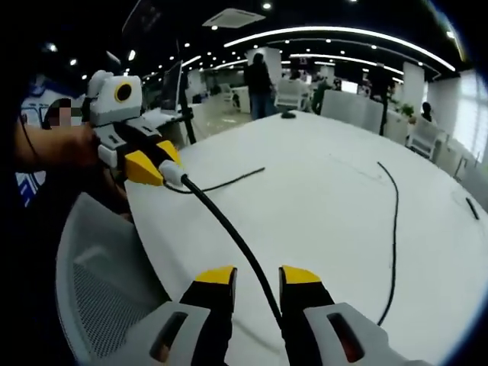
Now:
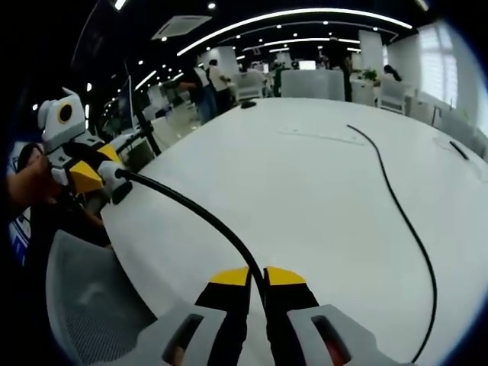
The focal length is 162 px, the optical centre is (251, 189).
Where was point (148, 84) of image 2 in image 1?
[190, 67]
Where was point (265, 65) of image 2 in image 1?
[309, 76]
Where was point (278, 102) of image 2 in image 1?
[317, 120]
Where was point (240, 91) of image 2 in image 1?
[280, 96]
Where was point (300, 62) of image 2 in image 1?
[343, 82]
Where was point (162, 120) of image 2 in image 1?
[200, 107]
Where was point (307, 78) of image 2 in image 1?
[348, 101]
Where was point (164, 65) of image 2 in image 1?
[209, 53]
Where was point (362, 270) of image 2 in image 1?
[356, 296]
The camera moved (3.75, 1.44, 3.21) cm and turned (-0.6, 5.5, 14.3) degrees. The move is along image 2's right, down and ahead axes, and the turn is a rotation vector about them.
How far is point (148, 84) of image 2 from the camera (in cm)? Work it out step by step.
Match in image 1: (190, 67)
Lens distortion: too large to triangulate
Depth by eye ≈ 388.3 cm
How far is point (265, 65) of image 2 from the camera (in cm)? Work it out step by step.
Match in image 1: (309, 76)
Lens distortion: too large to triangulate
Depth by eye ≈ 280.2 cm
